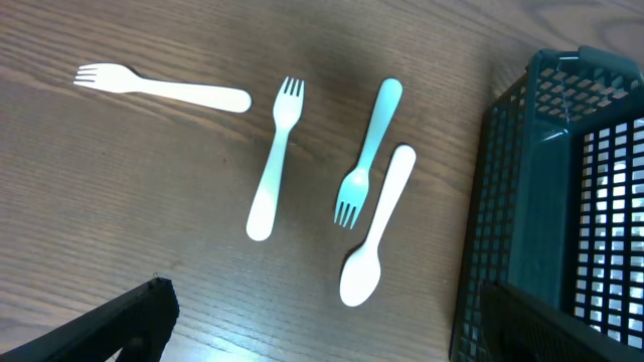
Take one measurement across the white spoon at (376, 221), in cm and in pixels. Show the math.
Actual size ≈ 15.7 cm
Endpoints: (351, 305), (400, 145)
Size in pixels = √((400 − 351)² + (305 − 145)²) = 167 px
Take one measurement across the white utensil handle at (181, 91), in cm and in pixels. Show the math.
Actual size ≈ 10.2 cm
Endpoints: (141, 84), (250, 103)
Size in pixels = √((250 − 141)² + (103 − 84)²) = 111 px
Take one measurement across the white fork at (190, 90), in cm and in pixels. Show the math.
Actual size ≈ 16.0 cm
Endpoints: (77, 72), (251, 101)
Size in pixels = √((251 − 77)² + (101 − 72)²) = 176 px
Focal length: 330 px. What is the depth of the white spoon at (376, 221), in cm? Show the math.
Depth = focal length × actual size / size in pixels = 330 × 15.7 / 167 = 31.0 cm
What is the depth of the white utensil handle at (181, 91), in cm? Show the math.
Depth = focal length × actual size / size in pixels = 330 × 10.2 / 111 = 30.3 cm
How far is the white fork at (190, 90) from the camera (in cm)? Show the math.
Depth = focal length × actual size / size in pixels = 330 × 16.0 / 176 = 30.0 cm
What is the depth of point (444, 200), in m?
0.322
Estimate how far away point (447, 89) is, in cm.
34.6
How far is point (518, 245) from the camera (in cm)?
23.4
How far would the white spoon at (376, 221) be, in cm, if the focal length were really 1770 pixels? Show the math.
Depth = focal length × actual size / size in pixels = 1770 × 15.7 / 167 = 166.4 cm
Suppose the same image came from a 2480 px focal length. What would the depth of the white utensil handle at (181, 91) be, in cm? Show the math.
Depth = focal length × actual size / size in pixels = 2480 × 10.2 / 111 = 227.9 cm
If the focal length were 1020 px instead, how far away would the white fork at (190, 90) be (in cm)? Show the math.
Depth = focal length × actual size / size in pixels = 1020 × 16.0 / 176 = 92.7 cm
